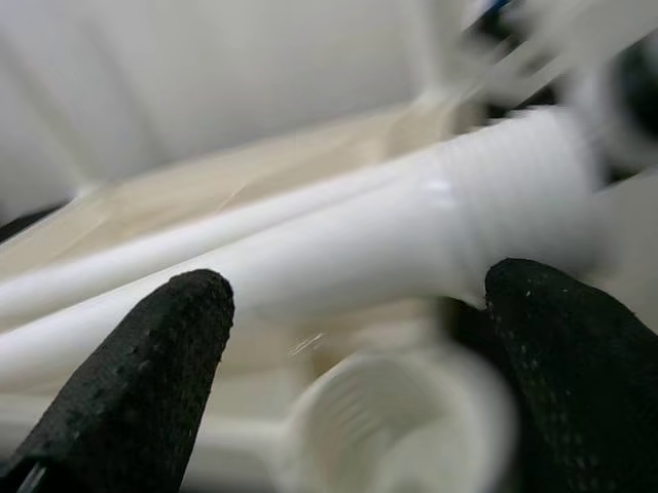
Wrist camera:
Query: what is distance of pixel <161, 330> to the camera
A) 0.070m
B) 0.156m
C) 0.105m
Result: A
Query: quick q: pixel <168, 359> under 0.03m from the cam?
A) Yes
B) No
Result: B
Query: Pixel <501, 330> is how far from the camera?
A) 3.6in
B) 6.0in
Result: A
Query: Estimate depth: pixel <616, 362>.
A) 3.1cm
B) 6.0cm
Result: B
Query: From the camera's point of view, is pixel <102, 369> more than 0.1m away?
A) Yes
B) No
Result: B
